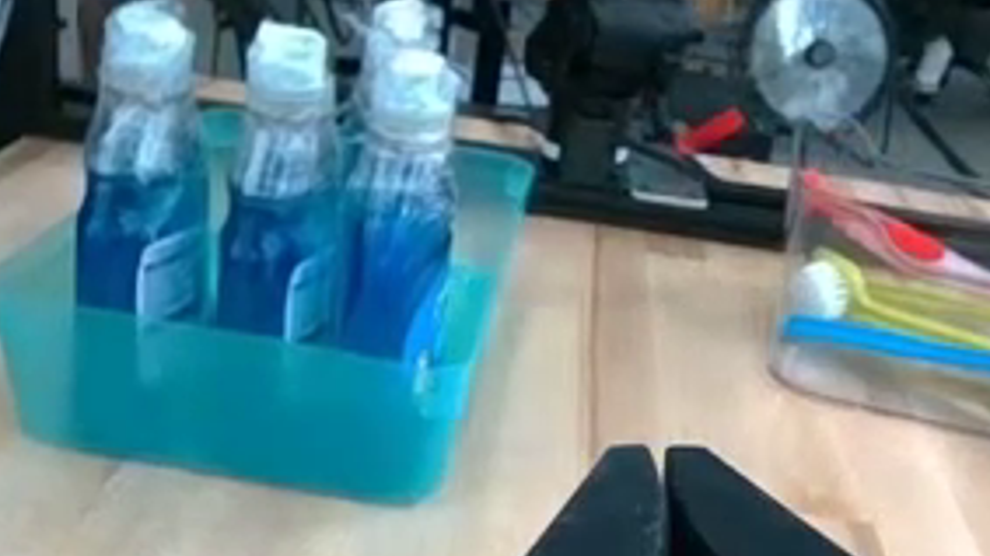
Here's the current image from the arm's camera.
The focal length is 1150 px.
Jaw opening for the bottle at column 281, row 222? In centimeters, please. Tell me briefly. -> The width across the bottle at column 281, row 222 works out to 3.7 cm.
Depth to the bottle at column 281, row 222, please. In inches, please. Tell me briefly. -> The bottle at column 281, row 222 is at a depth of 16.0 in.
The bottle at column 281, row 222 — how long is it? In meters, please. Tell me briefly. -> Measured along its longest side, the bottle at column 281, row 222 is about 0.109 m.
